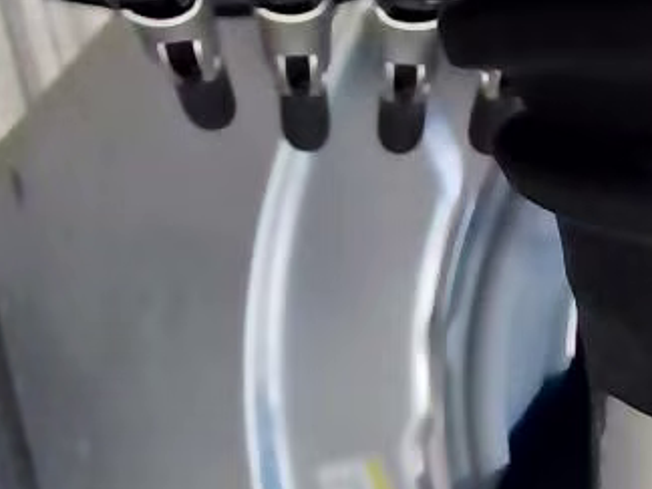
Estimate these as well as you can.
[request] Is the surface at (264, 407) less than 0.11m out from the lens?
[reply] no
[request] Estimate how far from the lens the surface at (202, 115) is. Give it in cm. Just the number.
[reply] 17.3
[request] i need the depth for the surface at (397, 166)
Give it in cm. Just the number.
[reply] 20.7
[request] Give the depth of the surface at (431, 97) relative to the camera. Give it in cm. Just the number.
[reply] 19.7
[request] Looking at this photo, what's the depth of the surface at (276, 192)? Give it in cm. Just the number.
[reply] 23.5
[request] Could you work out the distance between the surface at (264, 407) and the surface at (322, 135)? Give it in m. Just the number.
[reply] 0.115
